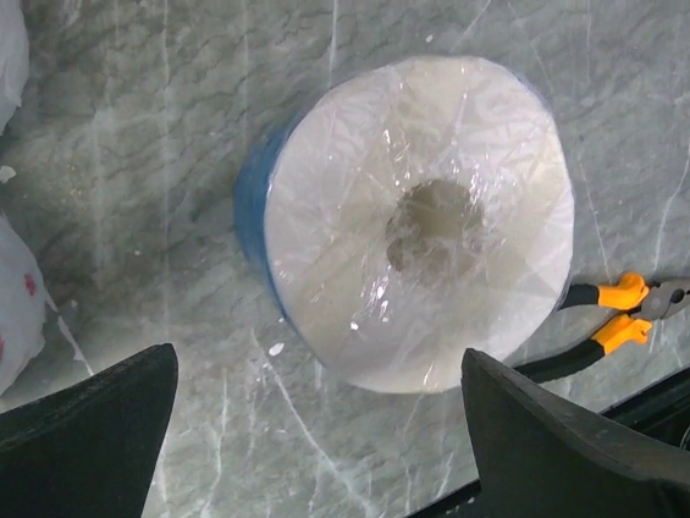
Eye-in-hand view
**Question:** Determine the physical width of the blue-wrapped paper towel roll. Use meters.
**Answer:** 0.108

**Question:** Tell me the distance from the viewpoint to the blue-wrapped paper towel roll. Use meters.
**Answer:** 0.162

